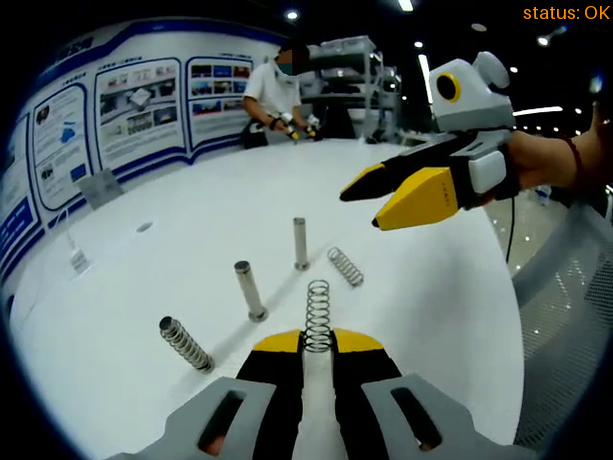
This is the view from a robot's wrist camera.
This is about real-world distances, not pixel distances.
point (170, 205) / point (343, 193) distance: 44.1 cm
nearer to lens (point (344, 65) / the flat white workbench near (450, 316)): the flat white workbench near (450, 316)
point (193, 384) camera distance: 10.1 cm
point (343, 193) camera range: 16.9 cm
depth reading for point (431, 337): 13.3 cm
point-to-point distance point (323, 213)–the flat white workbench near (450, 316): 24.6 cm
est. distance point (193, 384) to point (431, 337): 19.3 cm
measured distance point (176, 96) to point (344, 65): 207.3 cm
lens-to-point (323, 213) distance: 33.5 cm
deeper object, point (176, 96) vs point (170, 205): point (176, 96)
